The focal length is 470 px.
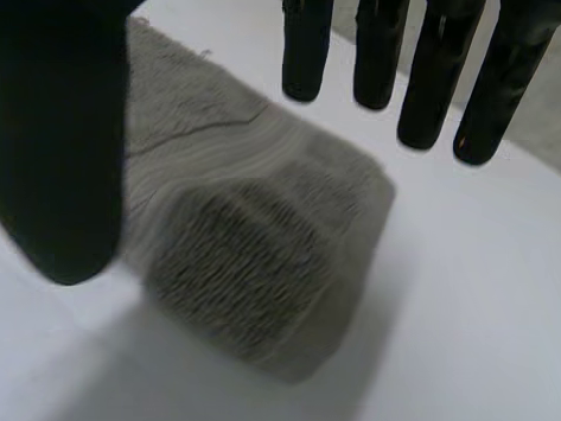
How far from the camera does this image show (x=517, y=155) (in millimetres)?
559

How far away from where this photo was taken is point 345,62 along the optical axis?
56.3cm

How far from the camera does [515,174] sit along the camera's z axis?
1.731 feet

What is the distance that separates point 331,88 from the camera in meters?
0.511

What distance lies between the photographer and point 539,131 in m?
0.568

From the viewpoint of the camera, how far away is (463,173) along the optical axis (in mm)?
496
